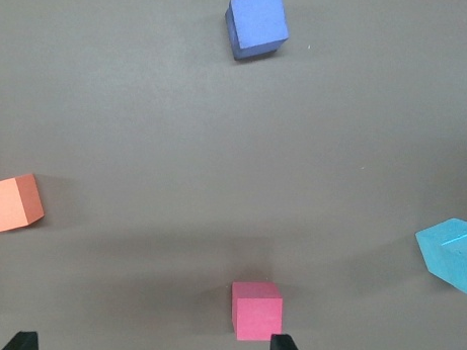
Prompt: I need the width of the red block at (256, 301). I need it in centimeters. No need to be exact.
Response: ~6 centimeters.

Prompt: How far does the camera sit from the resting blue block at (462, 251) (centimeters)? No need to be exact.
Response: ~47 centimeters.

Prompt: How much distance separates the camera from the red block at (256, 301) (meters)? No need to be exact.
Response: ~0.51 meters.

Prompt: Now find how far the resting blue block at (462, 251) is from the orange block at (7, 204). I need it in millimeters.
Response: ~559 millimeters.

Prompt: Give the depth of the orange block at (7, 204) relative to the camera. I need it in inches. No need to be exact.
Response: ~19 inches.

